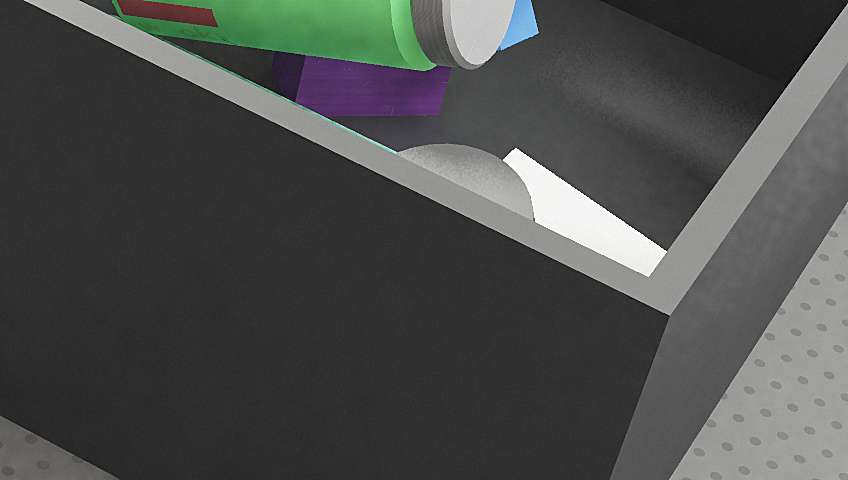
The nearer to the camera, of the surface at (53, 402) and the surface at (641, 164), is the surface at (53, 402).
Of the surface at (59, 83) and the surface at (806, 47), the one with the larger depth is the surface at (806, 47).
The surface at (523, 51) sits 1.13 metres from the camera.
In camera coordinates, the surface at (646, 65) has a depth of 1.14 metres.
A straight line from the surface at (120, 370) to the surface at (53, 402) would be 0.04 metres long.
As the crow flies, the surface at (641, 164) to the surface at (806, 47) is 0.11 metres.
Seen from the camera, the surface at (120, 370) lies at a depth of 0.86 metres.
